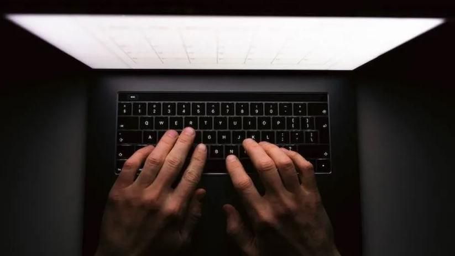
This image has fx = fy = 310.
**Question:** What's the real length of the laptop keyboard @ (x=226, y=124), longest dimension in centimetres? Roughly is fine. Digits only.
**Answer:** 23

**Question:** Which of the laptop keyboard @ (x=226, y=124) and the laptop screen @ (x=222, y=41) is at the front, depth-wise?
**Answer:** laptop screen

